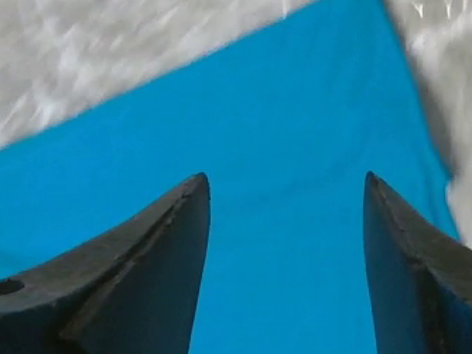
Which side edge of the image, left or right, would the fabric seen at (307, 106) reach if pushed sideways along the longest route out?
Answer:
Left.
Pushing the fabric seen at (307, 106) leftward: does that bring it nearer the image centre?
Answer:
Yes.
